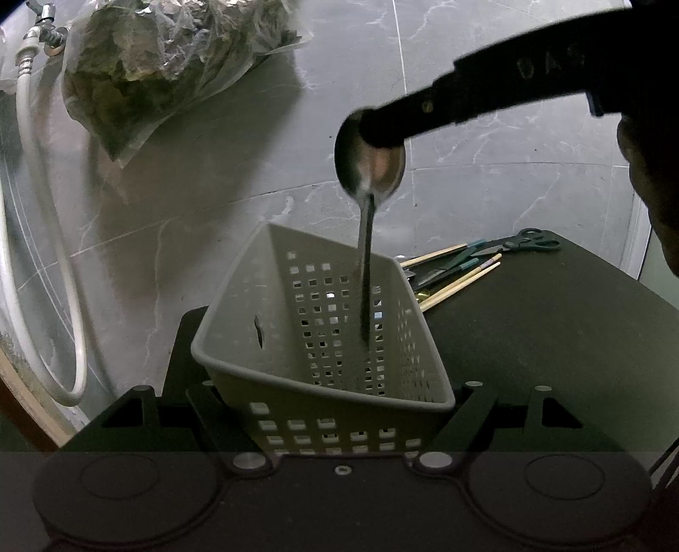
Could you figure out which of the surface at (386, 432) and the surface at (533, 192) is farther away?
The surface at (533, 192).

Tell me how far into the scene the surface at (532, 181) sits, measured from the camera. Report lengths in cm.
48.4 cm.

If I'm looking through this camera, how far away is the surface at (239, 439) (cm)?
6.9 cm.

